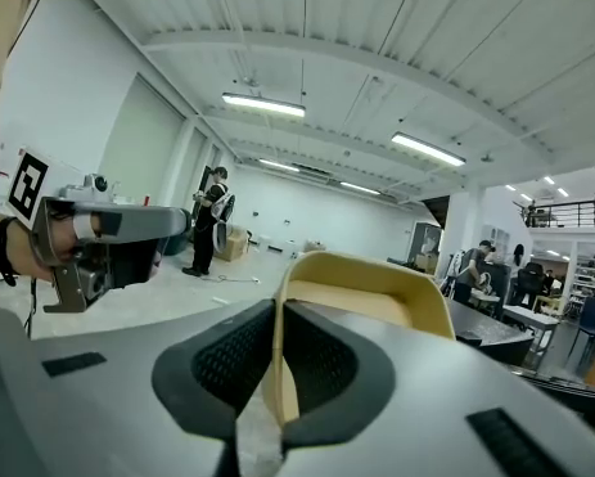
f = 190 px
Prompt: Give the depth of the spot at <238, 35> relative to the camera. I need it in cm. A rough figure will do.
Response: 123 centimetres

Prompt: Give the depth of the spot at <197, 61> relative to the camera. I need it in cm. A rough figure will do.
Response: 173 centimetres

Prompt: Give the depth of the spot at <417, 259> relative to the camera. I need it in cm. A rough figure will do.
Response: 446 centimetres

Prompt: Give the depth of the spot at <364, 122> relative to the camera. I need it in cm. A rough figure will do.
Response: 259 centimetres

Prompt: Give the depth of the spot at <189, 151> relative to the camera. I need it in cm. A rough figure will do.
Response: 366 centimetres

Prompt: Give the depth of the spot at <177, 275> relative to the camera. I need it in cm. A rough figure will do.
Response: 250 centimetres

